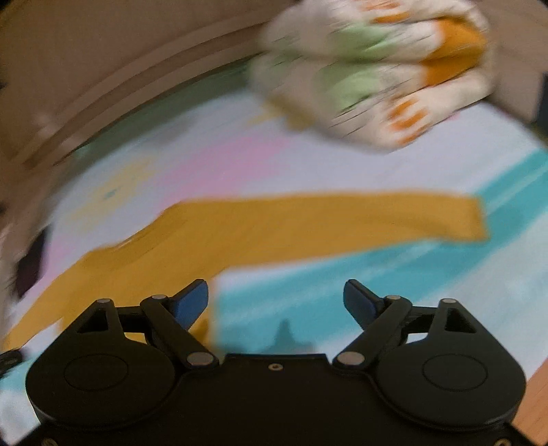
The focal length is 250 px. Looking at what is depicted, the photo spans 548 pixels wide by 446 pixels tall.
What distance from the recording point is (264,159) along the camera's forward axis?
1.584ft

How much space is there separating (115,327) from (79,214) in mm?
771

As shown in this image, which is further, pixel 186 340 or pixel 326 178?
pixel 326 178

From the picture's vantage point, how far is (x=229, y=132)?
1.960 feet

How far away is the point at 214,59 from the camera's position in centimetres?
91.4

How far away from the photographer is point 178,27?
789mm

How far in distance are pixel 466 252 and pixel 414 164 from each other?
17.5cm

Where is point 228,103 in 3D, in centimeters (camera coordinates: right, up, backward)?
(-15.1, 39.9, -73.4)

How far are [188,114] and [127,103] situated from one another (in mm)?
432

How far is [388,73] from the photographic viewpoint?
34.7 centimetres

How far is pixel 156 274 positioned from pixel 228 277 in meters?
0.129

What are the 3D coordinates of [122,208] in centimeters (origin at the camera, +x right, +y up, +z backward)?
(-37.1, 5.1, -53.8)

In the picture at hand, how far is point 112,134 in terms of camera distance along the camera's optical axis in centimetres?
94.4

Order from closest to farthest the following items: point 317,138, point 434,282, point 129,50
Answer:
point 434,282, point 317,138, point 129,50

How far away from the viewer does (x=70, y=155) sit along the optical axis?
954 mm

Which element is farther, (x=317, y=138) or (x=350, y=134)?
(x=317, y=138)

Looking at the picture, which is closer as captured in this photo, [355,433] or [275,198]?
[355,433]

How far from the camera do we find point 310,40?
1.158 feet

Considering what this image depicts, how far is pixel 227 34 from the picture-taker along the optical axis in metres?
0.854

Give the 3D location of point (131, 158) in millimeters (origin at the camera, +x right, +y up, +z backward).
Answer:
(-466, 228, -708)

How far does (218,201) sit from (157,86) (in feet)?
2.869

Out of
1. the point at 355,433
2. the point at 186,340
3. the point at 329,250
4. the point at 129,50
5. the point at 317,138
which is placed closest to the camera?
the point at 355,433

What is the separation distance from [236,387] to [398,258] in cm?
28.0
